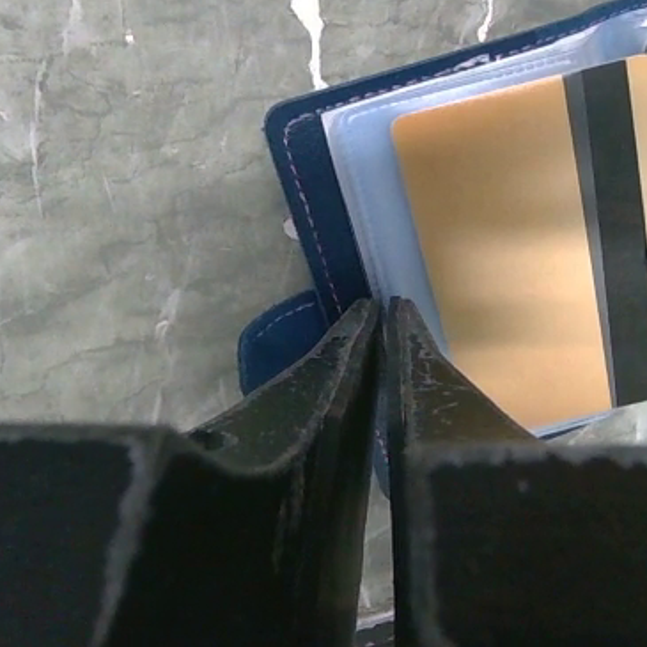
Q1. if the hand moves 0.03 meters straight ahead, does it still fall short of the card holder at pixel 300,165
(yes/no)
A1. no

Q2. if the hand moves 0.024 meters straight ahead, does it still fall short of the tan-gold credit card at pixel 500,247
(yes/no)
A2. no

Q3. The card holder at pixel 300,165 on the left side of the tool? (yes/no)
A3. yes

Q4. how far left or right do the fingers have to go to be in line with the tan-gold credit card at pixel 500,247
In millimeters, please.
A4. It's 18 millimeters to the right.

